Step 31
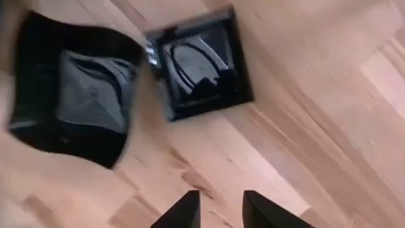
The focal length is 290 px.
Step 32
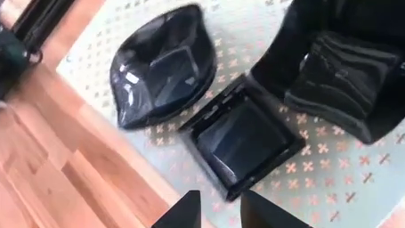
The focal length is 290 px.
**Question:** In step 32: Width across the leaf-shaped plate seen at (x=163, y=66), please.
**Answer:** 3.5 inches

